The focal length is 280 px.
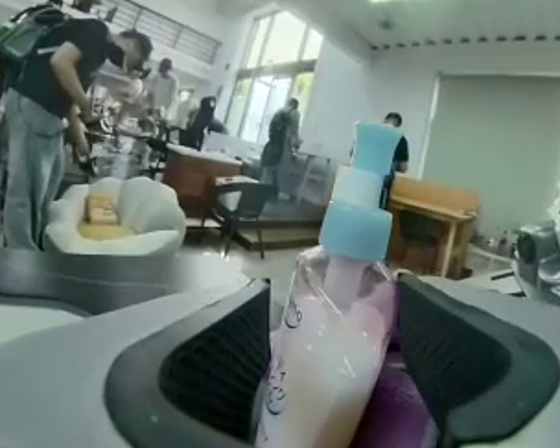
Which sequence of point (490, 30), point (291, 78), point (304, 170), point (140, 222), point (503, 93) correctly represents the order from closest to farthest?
point (140, 222)
point (490, 30)
point (503, 93)
point (304, 170)
point (291, 78)

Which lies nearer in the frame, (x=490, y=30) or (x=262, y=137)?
(x=490, y=30)

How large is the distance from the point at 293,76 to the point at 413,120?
2.48 metres

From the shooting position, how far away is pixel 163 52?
5.16 metres

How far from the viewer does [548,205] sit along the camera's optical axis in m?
2.32

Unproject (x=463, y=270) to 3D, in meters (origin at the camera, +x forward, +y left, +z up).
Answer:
(2.830, -2.023, -0.626)

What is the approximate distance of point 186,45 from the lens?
5.23m

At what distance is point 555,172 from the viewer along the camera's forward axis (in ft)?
7.23

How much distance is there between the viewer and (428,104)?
316.6cm

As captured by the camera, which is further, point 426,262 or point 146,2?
point 146,2

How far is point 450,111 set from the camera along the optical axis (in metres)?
3.02

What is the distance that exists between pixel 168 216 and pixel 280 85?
4.10m

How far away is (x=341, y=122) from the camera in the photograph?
4.23 meters

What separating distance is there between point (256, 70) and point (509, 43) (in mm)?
4605

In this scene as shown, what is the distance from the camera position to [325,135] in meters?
4.49

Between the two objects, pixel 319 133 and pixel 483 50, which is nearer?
pixel 483 50

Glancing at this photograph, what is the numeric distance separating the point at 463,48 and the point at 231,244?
12.133 ft

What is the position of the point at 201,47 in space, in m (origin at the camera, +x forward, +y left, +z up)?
(5.333, 1.891, 3.772)

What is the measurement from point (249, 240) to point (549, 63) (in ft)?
12.68

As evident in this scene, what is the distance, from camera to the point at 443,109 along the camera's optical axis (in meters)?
3.09

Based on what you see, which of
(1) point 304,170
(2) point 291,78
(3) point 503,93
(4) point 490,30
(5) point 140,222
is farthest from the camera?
(2) point 291,78

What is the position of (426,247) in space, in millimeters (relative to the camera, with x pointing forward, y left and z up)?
(2827, -1557, -322)

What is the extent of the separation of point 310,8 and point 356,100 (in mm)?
1702
